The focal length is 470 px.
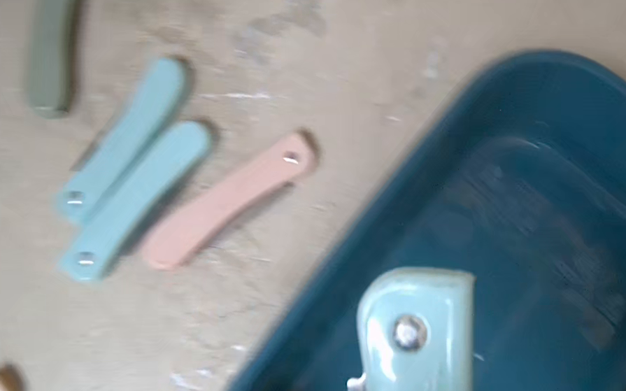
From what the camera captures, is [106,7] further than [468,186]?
Yes

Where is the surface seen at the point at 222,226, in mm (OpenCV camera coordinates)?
(-46, 16, 268)

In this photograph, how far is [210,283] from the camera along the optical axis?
0.263m

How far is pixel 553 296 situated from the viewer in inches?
9.09

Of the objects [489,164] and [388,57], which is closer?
[489,164]

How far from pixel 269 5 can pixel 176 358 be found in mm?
194

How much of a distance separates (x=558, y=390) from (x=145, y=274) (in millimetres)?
225

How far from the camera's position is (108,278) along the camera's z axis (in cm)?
27.0

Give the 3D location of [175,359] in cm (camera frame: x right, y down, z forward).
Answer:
(-6.8, 8.0, 25.4)

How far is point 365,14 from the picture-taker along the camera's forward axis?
11.52 inches

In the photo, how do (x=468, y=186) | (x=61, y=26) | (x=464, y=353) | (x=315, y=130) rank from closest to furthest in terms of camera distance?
(x=464, y=353) → (x=468, y=186) → (x=315, y=130) → (x=61, y=26)

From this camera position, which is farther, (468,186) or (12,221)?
(12,221)

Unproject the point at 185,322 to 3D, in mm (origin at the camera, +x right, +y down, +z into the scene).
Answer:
(-64, 63, 259)

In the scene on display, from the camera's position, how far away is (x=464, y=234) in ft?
0.803

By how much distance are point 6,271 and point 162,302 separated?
0.082 m

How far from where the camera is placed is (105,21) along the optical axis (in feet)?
1.017

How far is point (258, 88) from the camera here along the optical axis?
28.8 cm

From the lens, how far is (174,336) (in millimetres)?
258

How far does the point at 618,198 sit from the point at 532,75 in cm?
8.8

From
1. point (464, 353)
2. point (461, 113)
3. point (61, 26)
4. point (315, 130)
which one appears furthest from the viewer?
point (61, 26)

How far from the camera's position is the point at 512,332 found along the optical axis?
0.753 feet

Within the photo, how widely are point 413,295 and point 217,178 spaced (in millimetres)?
202

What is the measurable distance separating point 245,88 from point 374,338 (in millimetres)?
220
